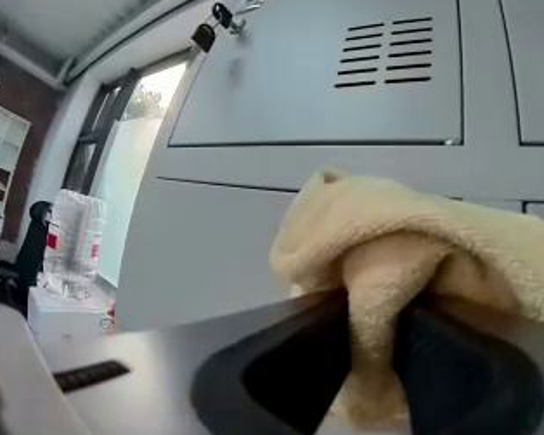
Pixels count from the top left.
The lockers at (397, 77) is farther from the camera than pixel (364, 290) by 4.0 cm.
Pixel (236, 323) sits 8.8 cm from the camera.
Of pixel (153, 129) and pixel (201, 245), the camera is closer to pixel (201, 245).
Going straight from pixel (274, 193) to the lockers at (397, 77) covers 10.6 cm.
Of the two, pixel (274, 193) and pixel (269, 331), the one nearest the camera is pixel (269, 331).
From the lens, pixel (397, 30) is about 13.4 cm away.
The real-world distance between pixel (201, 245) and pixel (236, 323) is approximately 12.1 cm.
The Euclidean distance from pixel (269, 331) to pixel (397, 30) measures 18.7 cm.
